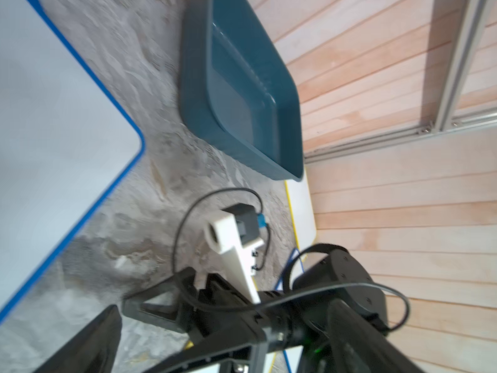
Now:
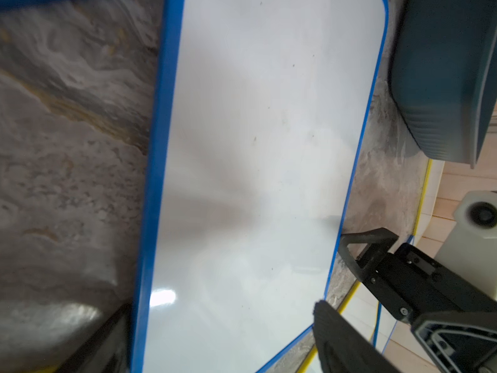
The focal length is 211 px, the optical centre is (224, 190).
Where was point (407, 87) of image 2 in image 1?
[193, 125]
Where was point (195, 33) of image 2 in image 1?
out of view
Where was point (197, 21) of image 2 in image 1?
out of view
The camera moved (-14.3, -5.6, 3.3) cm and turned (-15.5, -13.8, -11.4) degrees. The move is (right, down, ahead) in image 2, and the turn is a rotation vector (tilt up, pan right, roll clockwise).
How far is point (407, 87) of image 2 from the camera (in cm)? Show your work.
Match in image 1: (193, 125)
Lens distortion: small, but non-square pixels can throw off triangulation
Depth ≈ 21.8 cm
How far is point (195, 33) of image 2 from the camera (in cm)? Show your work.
Match in image 1: out of view, so can't triangulate
Depth ≈ 8.4 cm
